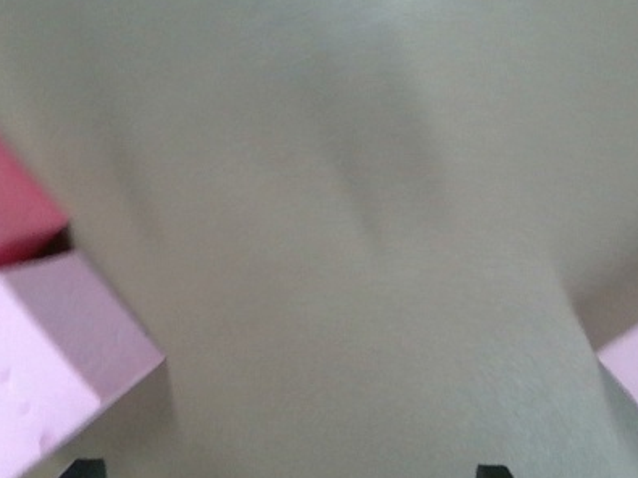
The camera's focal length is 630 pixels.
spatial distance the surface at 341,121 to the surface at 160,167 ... 3 inches.
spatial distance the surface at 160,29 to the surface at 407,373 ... 7 inches.
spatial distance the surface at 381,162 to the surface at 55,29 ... 6 inches.
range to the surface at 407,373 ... 11 inches.
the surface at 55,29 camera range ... 11 inches.
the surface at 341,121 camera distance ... 10 inches.
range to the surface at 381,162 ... 10 inches.
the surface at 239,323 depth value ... 11 inches.
